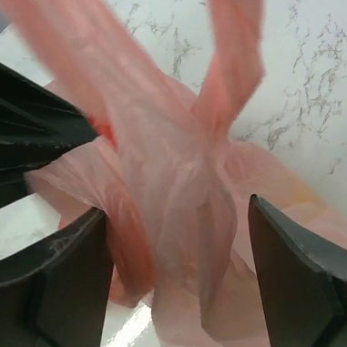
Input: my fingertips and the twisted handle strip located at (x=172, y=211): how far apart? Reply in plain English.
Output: The gap from the gripper tips to the twisted handle strip located at (x=172, y=211) is around 1.0 inches.
